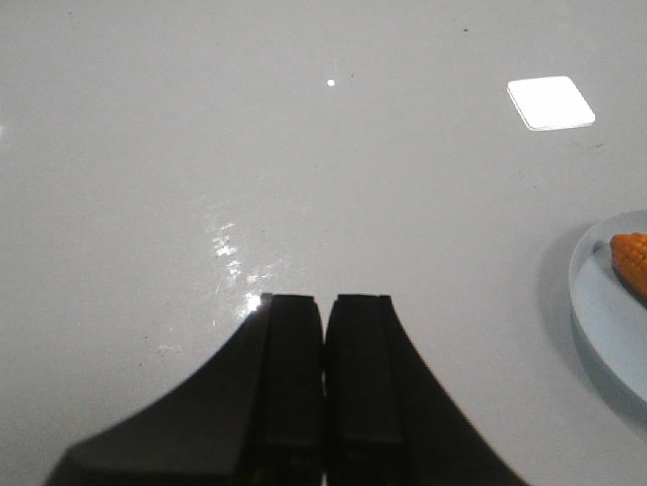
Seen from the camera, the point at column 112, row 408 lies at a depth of 34.0cm.
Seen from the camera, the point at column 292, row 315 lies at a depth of 10.7cm.
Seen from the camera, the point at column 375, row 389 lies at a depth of 8.4cm.
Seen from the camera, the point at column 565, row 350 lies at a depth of 36.0cm.
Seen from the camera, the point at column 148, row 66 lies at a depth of 57.1cm.
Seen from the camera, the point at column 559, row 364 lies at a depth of 35.4cm.
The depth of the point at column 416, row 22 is 62.0cm.
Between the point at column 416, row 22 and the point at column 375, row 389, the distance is 62.5cm.
